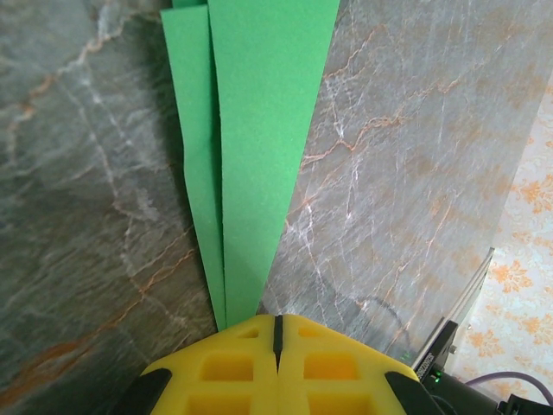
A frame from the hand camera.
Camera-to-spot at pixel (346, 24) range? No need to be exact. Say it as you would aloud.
Eight centimetres.

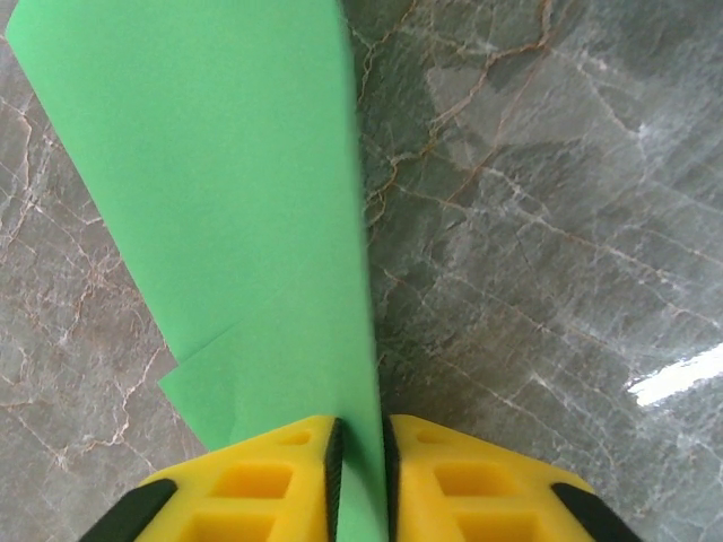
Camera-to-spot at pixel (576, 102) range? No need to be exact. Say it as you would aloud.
Eight centimetres.

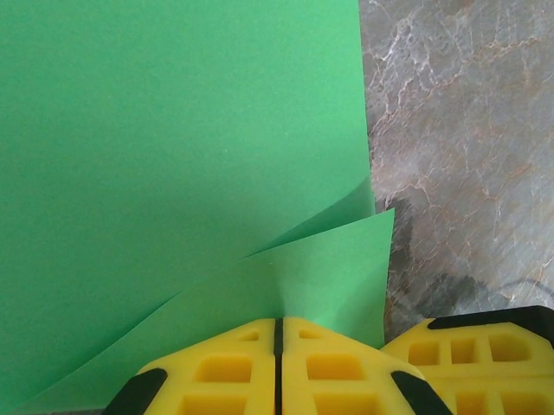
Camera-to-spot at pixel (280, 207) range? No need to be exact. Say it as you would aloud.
Eight centimetres.

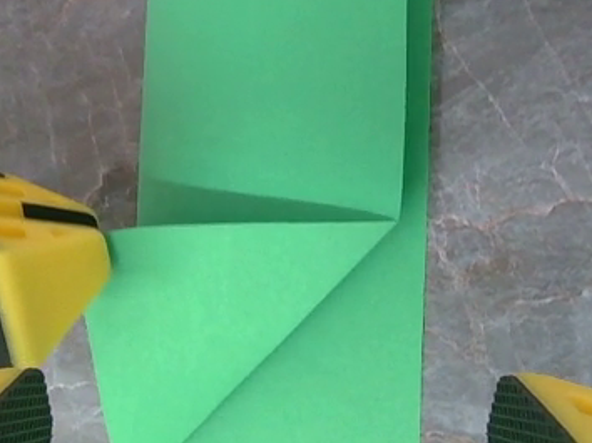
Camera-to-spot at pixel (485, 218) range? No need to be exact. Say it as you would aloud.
Sixteen centimetres.

